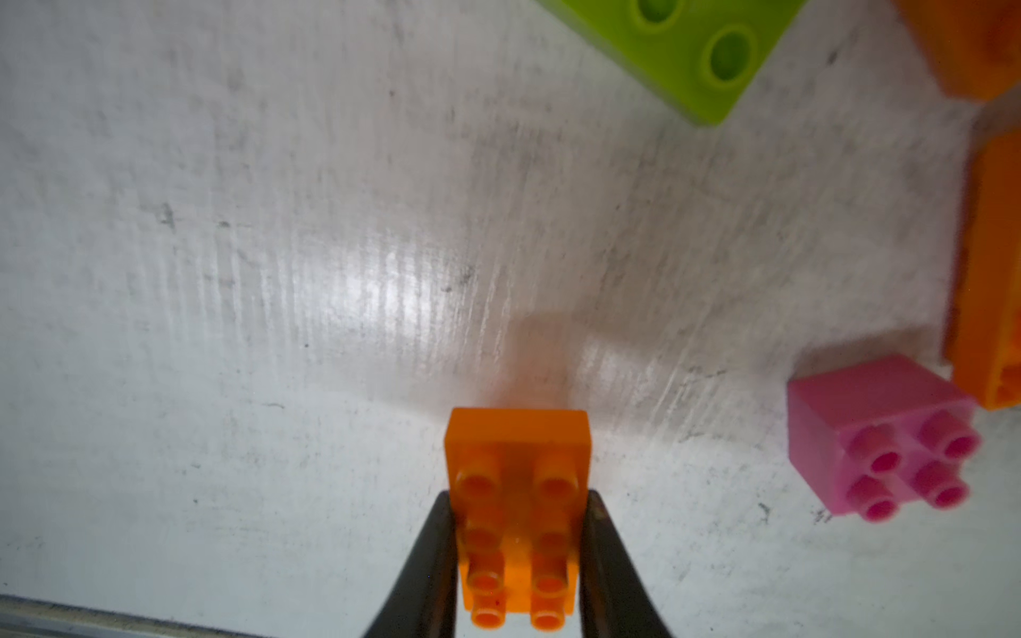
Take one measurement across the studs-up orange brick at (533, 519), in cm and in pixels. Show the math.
Actual size ≈ 3.0 cm
Edges: (455, 518), (581, 521)
Size in pixels = √((581 − 455)² + (521 − 518)²) = 126 px
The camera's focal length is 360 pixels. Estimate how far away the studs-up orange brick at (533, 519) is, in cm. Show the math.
Distance from the camera = focal length × actual size ÷ size in pixels = 360 × 3.0 ÷ 126 = 8.6 cm
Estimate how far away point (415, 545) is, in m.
0.077
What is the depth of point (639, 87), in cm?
8.1
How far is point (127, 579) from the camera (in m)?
0.145
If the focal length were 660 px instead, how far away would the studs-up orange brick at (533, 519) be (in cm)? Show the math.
Distance from the camera = focal length × actual size ÷ size in pixels = 660 × 3.0 ÷ 126 = 15.7 cm
